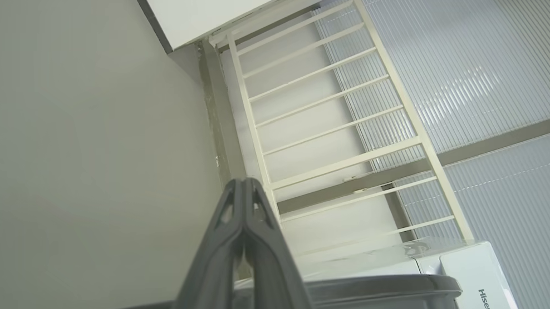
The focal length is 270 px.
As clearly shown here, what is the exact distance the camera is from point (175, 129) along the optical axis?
3.600 feet

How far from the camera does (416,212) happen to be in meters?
1.352

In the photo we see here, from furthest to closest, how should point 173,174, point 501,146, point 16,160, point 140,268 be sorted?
point 501,146 → point 173,174 → point 140,268 → point 16,160

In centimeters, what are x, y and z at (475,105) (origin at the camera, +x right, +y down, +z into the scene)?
(98.4, -24.1, 139.6)

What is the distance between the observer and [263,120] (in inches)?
64.42

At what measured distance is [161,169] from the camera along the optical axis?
36.45 inches

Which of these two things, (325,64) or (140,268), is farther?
(325,64)

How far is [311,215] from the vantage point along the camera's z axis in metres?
1.476

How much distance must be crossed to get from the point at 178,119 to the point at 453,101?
134.9 cm

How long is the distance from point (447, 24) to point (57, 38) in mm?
1768

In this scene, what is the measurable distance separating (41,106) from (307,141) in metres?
1.206

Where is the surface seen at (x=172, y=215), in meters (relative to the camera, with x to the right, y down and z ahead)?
(-0.348, 0.210, 0.903)

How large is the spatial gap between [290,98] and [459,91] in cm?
85.7

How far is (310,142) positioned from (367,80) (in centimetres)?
46.3

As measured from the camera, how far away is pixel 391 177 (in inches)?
55.42

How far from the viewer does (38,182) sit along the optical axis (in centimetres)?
53.9

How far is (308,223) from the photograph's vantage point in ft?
4.846

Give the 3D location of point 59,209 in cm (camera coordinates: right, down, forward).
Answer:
(-47.9, 12.4, 56.4)

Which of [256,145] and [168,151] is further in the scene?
[256,145]

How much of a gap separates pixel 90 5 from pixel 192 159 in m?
0.686

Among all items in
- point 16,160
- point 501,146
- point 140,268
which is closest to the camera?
point 16,160

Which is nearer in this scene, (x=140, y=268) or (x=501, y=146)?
(x=140, y=268)

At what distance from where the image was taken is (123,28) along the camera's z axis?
998mm
